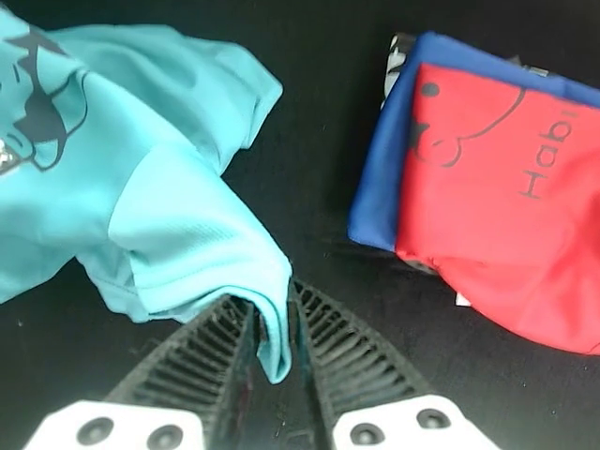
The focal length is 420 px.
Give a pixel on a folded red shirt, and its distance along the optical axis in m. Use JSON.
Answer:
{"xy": [506, 187], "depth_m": 0.246}

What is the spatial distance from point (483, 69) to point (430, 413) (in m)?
0.239

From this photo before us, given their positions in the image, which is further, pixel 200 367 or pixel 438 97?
pixel 438 97

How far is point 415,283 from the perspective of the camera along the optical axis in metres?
0.305

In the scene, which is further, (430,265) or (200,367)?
(430,265)

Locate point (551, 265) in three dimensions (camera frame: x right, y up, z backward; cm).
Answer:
(13.9, -2.3, -24.7)

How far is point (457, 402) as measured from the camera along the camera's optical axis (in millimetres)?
303

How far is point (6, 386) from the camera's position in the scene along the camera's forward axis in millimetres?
266

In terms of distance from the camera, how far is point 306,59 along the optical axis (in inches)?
11.91

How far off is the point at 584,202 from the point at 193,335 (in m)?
0.246

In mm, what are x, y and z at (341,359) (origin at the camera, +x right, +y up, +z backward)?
(6, -30, -95)

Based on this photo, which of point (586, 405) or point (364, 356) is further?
point (586, 405)

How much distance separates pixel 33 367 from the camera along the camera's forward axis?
0.883 feet

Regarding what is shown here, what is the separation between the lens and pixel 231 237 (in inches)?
5.08

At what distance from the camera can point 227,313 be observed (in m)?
0.113

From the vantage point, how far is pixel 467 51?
263 mm

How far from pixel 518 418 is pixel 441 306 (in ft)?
0.330

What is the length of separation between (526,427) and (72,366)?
318mm
